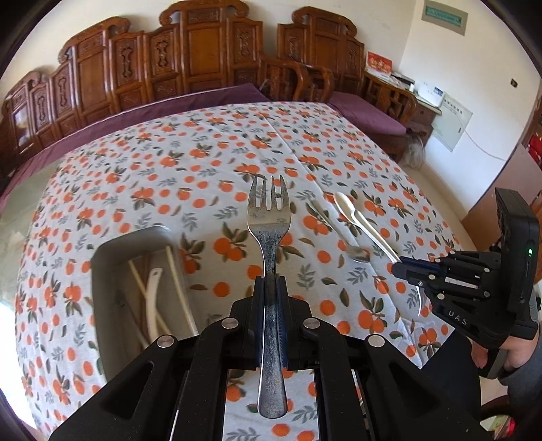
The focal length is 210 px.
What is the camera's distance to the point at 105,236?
0.896 feet

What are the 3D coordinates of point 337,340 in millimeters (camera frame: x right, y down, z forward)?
(25, 41, 69)

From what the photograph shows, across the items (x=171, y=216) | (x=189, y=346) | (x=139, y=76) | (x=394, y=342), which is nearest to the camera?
(x=189, y=346)

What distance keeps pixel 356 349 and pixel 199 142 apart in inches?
19.55

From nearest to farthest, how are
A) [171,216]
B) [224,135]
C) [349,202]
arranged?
[171,216]
[349,202]
[224,135]

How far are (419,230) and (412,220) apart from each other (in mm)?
27

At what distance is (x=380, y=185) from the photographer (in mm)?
416

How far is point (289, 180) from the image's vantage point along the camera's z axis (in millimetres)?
387

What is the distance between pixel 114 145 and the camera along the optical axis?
433mm

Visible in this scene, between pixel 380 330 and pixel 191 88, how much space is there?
4.464 ft

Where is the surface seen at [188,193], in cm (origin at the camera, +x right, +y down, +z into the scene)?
(-14.5, -6.6, 34.4)

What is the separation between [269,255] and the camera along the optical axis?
0.127 meters

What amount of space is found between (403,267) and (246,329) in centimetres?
18.2

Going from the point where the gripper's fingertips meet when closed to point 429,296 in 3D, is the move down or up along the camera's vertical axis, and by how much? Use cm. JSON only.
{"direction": "down", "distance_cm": 2.5}

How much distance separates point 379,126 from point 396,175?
0.663m

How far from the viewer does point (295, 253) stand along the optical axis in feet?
0.968

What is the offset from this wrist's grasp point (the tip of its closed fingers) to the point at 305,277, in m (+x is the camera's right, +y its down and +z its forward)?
(0.047, 0.028, 0.144)

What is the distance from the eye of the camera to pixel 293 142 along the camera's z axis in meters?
0.470

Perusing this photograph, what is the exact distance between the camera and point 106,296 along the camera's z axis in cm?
20.0

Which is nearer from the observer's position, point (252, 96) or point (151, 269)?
point (151, 269)

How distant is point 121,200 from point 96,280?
0.192 m

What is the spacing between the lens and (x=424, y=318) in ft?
0.804

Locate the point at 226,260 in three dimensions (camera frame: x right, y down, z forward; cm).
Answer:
(-6.1, 4.0, 27.9)

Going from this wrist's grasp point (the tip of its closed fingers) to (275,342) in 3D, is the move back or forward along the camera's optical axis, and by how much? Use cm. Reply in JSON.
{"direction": "back", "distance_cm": 4.4}

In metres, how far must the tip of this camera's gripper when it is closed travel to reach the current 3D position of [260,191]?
0.074

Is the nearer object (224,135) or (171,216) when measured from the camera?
(171,216)

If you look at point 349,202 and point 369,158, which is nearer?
point 349,202
